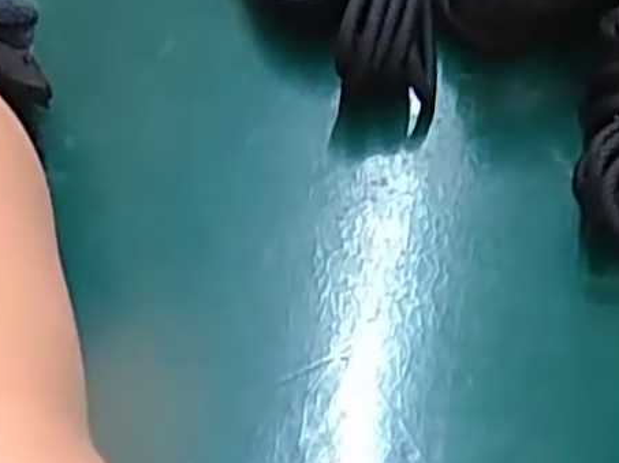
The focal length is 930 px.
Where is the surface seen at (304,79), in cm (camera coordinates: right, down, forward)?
(-0.1, -4.4, 26.9)

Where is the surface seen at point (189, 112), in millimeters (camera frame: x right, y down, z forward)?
(-34, -34, 267)

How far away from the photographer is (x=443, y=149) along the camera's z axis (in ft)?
0.85

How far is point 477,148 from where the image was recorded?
259 millimetres

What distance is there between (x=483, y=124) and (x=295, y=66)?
5.7 cm

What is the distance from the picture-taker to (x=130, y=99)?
0.27 m

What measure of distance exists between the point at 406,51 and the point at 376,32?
11 mm

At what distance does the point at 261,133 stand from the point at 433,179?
0.165 feet

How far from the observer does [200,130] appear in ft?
0.87

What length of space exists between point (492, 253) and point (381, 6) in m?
0.07

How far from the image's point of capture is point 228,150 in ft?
0.86

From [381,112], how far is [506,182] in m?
0.04

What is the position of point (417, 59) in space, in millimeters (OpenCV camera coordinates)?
(30, -47, 254)

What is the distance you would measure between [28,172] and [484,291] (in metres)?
0.11

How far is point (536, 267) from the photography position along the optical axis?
0.773 ft

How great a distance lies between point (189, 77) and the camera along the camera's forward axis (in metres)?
0.27

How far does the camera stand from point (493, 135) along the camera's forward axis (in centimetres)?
26.2

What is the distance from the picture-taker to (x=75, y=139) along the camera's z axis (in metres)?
0.26

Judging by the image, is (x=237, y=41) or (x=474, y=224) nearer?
(x=474, y=224)
